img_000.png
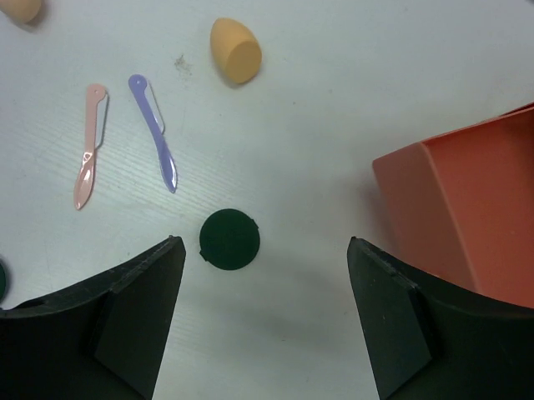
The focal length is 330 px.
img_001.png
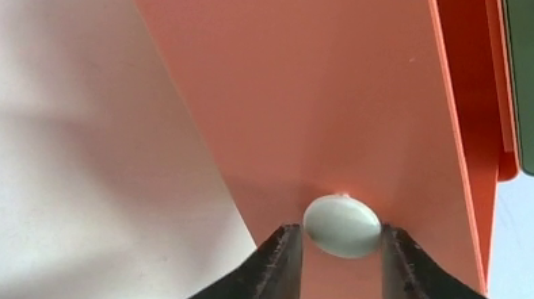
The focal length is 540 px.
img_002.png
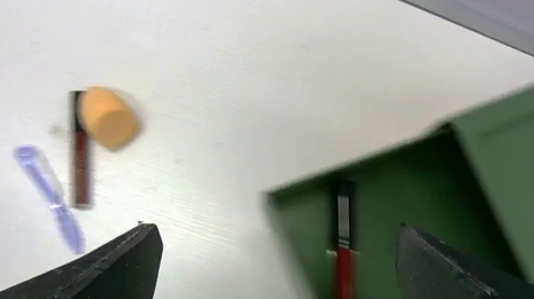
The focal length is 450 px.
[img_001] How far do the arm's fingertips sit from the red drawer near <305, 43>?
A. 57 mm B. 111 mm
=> A
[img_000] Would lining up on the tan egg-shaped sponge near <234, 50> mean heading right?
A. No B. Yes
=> A
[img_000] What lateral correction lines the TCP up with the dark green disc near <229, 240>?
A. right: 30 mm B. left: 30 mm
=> B
